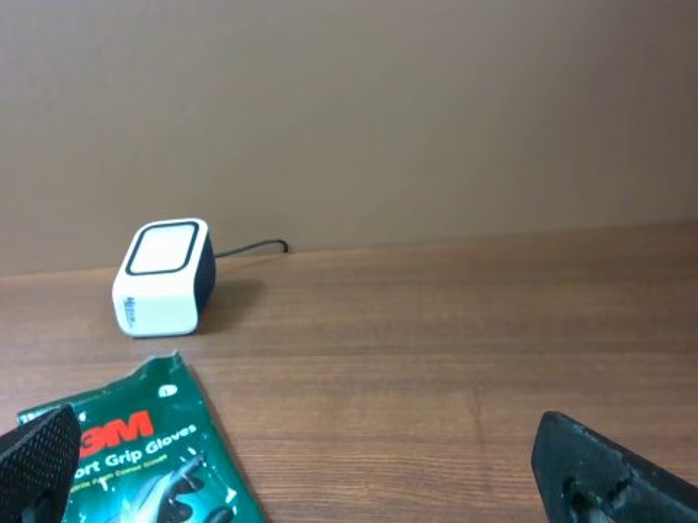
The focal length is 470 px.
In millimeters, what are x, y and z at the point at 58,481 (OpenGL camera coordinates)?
(-54, -41, -83)

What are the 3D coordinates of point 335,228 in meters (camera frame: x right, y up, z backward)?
(-0.020, 0.043, -0.625)

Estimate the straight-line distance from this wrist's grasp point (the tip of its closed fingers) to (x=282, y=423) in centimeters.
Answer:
28.0

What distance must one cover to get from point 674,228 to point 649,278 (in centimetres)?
14.2

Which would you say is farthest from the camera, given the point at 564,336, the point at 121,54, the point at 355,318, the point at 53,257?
the point at 53,257

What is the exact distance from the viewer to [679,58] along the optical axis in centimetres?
52.9

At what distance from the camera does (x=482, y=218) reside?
0.614 meters

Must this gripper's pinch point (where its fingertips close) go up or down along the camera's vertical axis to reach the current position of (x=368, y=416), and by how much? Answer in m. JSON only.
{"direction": "down", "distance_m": 0.082}

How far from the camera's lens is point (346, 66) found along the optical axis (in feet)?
1.753

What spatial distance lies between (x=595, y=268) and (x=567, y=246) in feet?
0.190

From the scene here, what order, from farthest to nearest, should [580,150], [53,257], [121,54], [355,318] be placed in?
[53,257]
[580,150]
[121,54]
[355,318]

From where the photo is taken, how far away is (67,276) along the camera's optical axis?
0.644m

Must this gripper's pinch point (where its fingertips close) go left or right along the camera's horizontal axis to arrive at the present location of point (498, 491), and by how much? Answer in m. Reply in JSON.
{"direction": "right", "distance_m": 0.098}

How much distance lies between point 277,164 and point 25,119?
331 millimetres

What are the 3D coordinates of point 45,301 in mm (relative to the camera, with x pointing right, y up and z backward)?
(-398, -53, -583)

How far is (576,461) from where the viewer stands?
0.276 feet

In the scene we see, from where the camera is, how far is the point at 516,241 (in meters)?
0.606

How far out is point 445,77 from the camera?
539mm

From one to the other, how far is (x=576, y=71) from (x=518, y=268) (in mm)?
223

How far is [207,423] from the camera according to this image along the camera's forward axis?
1.118 ft

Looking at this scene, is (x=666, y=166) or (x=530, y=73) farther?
(x=666, y=166)

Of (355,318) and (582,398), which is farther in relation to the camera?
(355,318)

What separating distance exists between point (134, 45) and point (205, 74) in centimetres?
8.8

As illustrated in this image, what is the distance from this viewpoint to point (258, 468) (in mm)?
319

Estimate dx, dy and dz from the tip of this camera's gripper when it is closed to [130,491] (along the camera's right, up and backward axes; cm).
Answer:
(-13.0, -11.2, -19.2)

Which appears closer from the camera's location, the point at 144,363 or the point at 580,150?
the point at 144,363

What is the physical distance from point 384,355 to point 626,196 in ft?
1.261
